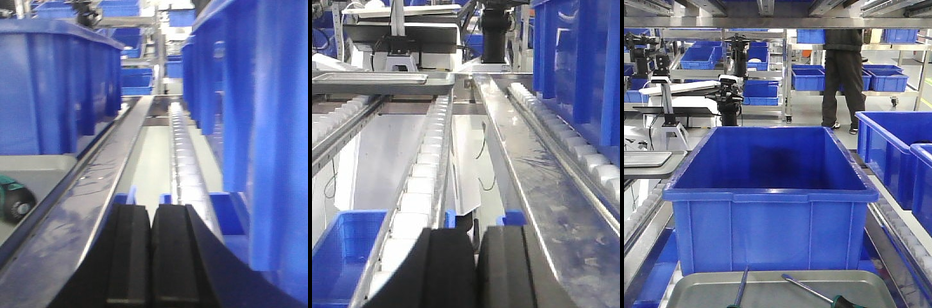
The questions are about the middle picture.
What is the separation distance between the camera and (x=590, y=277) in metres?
0.190

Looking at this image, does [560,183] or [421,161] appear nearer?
[560,183]

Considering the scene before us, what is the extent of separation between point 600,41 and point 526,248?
0.363m

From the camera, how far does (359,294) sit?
0.747ft

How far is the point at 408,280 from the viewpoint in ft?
0.288

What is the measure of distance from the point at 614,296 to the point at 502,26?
4.008 feet

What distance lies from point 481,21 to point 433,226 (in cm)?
110.2

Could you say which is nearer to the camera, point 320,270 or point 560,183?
point 560,183

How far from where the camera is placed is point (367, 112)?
2.476 feet

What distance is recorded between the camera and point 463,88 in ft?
3.569

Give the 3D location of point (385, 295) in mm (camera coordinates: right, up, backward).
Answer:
(-15, -27, -83)

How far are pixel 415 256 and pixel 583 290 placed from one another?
11.2 centimetres

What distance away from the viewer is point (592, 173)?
39.6 cm

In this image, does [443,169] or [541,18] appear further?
[541,18]

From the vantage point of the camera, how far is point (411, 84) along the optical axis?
0.843 m

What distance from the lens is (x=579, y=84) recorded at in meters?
0.487

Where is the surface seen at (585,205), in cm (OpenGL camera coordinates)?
(7.1, -3.0, -25.6)

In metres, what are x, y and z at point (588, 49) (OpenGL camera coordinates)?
(0.132, 0.113, -0.459)

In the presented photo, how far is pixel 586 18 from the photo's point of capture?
1.488ft

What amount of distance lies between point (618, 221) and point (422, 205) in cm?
14.8

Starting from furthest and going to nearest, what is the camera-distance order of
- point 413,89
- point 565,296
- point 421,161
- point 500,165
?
point 413,89 > point 421,161 > point 500,165 > point 565,296

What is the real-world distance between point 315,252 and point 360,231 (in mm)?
238

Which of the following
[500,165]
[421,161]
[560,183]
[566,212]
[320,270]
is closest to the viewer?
[566,212]
